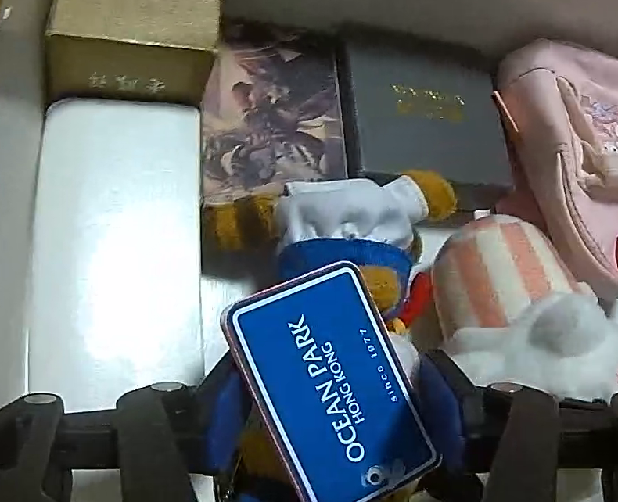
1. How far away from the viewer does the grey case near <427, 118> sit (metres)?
0.234 metres
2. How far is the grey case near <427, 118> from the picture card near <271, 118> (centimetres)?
6.5 centimetres
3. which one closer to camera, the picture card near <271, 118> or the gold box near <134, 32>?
the gold box
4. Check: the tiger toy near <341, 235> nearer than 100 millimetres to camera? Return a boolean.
false
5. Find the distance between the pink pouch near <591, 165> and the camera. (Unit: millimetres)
229 millimetres
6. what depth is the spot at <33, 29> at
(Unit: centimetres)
14.9 centimetres
